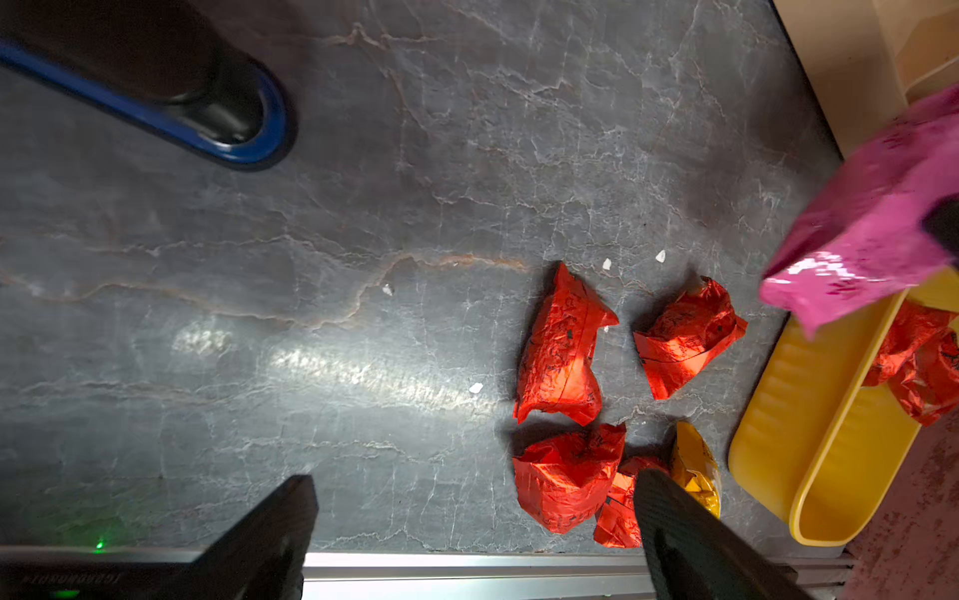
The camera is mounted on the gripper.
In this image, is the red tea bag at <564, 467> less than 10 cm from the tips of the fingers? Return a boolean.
False
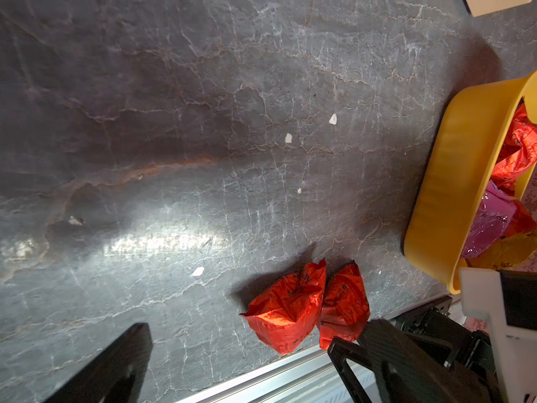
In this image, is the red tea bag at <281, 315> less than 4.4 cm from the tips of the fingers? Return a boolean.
False
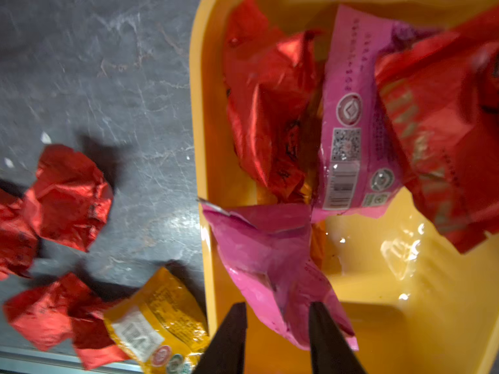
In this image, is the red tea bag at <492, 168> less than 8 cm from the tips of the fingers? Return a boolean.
False
